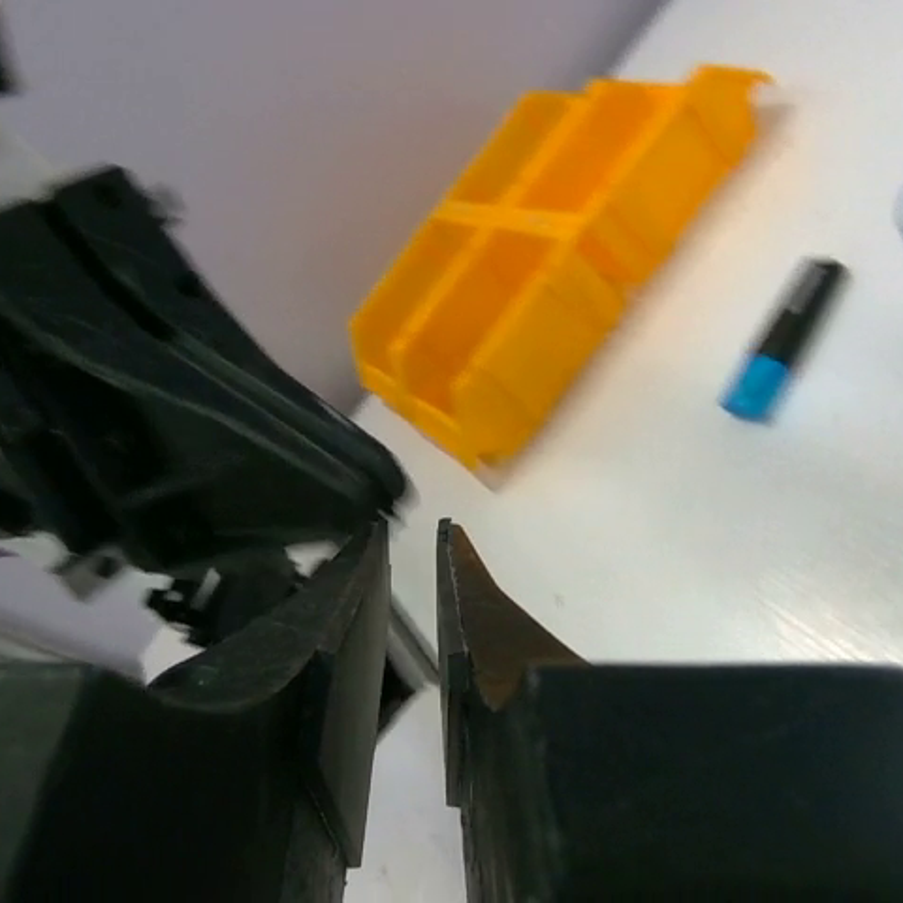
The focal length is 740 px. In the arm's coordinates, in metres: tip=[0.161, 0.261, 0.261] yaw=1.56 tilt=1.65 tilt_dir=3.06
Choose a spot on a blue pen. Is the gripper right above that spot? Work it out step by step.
Blue pen: pixel (751, 396)
Where the gripper would land: (410, 540)
Offset right in the picture ~ 0.026 m
Offset up in the picture ~ 0.221 m
Picture right, in the arm's axes = (cos(yaw), sin(yaw)) = (cos(1.56), sin(1.56)) = (0.011, 1.000)
Picture up, in the arm's axes = (-sin(yaw), cos(yaw)) = (-1.000, 0.011)
Move = offset right * picture right + offset up * picture up = 0.026 * (0.011, 1.000) + 0.221 * (-1.000, 0.011) = (-0.221, 0.028) m
New position = tip + move = (0.161, 0.261) + (-0.221, 0.028) = (-0.060, 0.289) m
Length of the move = sqrt((-0.221)**2 + 0.028**2) = 0.223 m
Lined up (within 0.02 m)? 0.223 >= 0.02, so no
